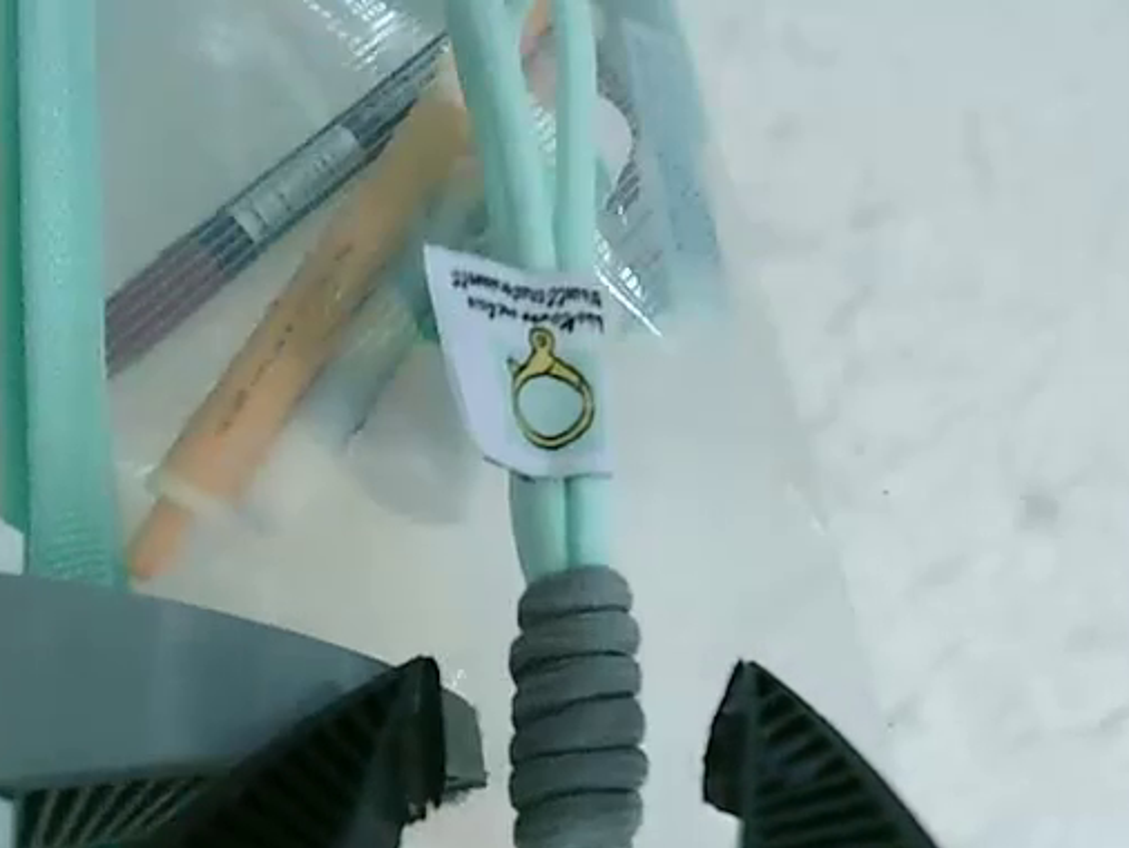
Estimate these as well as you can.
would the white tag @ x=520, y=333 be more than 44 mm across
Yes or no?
No.
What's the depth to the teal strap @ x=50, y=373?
Around 132 mm.
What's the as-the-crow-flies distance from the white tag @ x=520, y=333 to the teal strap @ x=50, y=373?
Around 63 mm.
